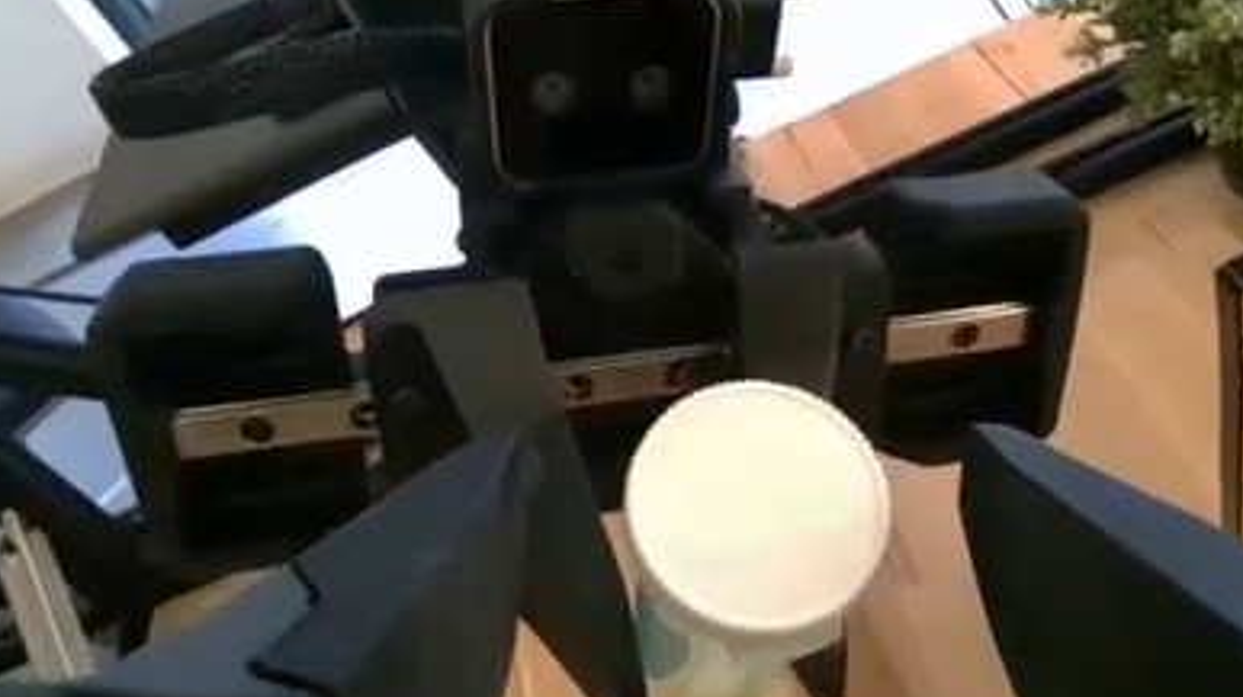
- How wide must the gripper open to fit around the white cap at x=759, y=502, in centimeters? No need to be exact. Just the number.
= 3
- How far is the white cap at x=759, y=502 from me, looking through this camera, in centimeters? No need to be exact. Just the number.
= 11
